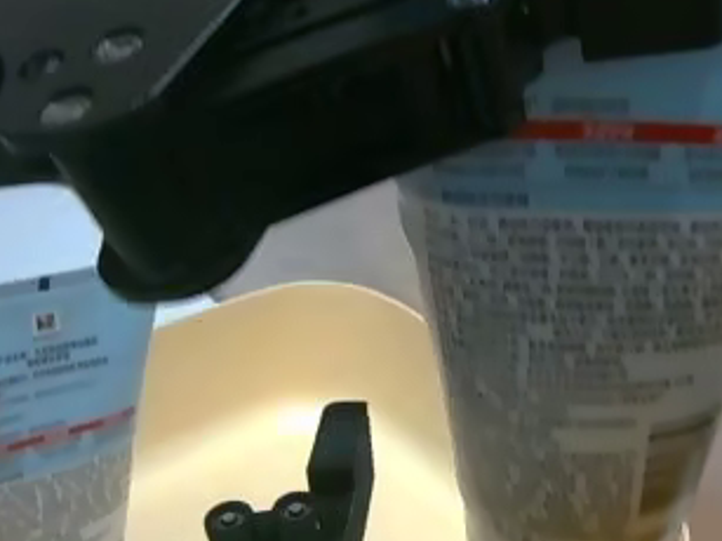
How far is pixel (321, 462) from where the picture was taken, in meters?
0.158 m.

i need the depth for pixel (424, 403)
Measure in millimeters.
487 mm.

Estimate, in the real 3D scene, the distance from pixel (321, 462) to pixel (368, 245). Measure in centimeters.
35.2 cm.

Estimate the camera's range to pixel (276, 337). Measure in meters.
0.502 m.

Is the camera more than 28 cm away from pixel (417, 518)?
Yes.

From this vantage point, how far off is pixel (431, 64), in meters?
0.099 m.

